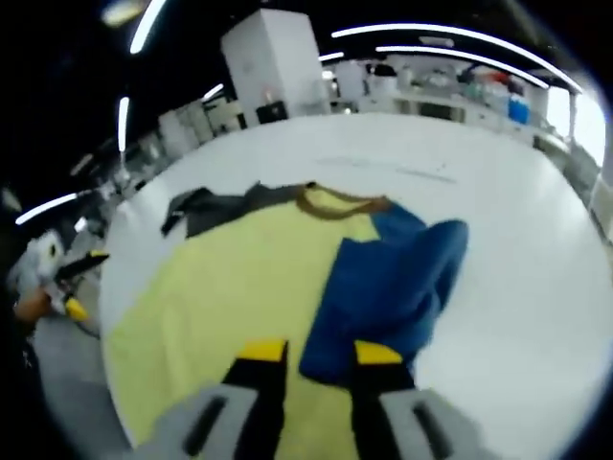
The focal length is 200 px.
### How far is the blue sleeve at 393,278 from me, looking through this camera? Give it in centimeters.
14.9cm

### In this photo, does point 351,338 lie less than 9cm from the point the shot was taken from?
No

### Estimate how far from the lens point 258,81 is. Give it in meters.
2.033m

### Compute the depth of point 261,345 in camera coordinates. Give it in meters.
0.099m

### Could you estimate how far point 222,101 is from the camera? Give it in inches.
162.2in

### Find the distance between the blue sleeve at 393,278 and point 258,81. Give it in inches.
124.1in

